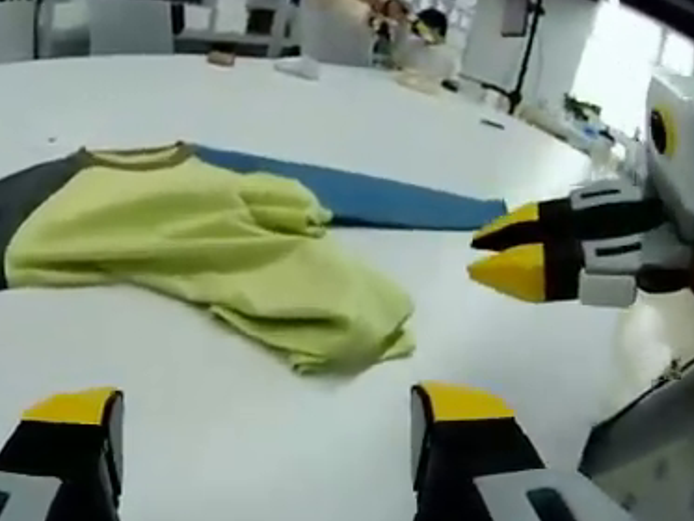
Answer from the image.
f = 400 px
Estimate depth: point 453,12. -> 372.9 cm, roughly.
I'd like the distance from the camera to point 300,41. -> 133.4 cm.
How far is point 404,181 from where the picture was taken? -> Somewhere near 53.7 cm.
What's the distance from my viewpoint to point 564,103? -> Somewhere near 327.9 cm.
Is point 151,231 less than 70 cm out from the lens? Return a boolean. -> true
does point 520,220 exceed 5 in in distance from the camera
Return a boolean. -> true
